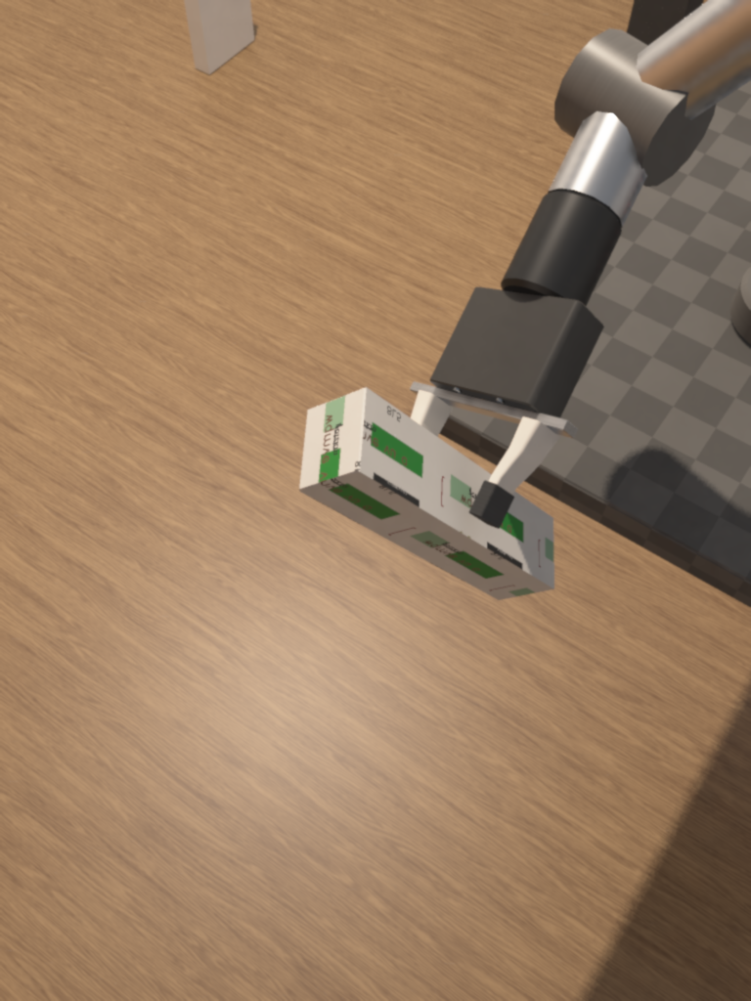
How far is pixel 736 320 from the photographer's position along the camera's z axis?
792mm

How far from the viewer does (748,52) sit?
1.696 ft

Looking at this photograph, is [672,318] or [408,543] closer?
[408,543]

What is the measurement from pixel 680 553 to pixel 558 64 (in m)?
1.91

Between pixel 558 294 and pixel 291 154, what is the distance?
5.593ft

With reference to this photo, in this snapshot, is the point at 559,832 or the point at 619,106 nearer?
the point at 619,106

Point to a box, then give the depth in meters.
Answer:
[421,496], 0.516 meters

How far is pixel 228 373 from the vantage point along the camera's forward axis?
179.3 centimetres

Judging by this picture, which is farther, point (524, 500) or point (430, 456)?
point (524, 500)

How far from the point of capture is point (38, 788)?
4.571 ft

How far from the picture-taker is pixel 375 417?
1.638 ft

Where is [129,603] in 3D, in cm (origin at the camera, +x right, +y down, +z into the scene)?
(-38.4, 16.1, 154.7)

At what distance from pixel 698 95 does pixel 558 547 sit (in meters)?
1.11

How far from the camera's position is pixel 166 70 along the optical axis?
2.27 m

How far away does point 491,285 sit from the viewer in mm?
1911

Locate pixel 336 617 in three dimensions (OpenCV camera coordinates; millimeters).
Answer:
(-60, 181, 1536)

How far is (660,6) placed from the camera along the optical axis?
214.5 centimetres

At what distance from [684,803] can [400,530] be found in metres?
1.03
